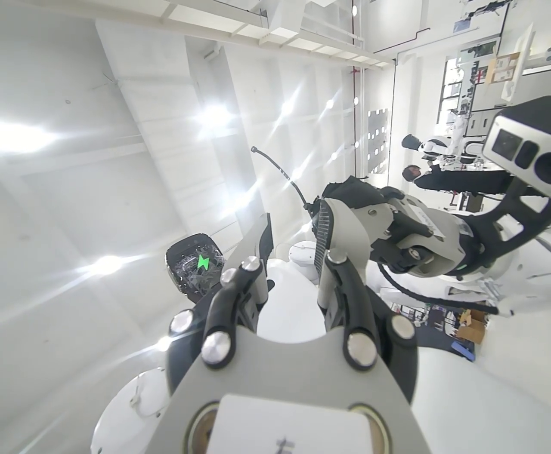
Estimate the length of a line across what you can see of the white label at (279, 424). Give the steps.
Physical size ≈ 3.8 cm
Opposite edges: (215, 424), (368, 424)
Apparent size = 368 − 215 = 153 px
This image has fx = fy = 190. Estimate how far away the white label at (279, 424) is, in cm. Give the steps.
Distance from the camera = focal length × physical size / apparent size = 190 × 3.8 / 153 = 4.7 cm
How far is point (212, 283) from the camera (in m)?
0.56
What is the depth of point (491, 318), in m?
3.06
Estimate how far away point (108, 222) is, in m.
4.14
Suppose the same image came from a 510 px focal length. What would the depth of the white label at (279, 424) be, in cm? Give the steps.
Distance from the camera = focal length × physical size / apparent size = 510 × 3.8 / 153 = 12.7 cm
